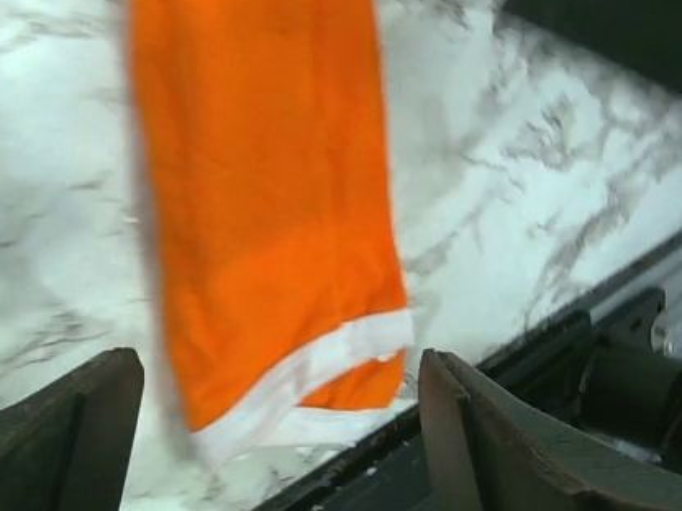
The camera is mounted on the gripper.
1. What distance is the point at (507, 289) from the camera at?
The depth is 37.7 centimeters.
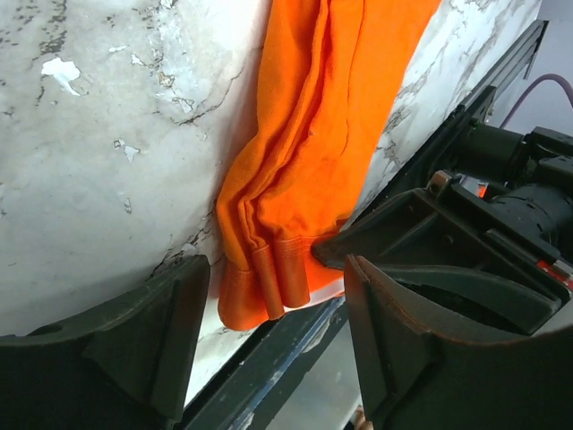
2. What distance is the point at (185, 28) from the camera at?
The depth is 10.4 centimeters.
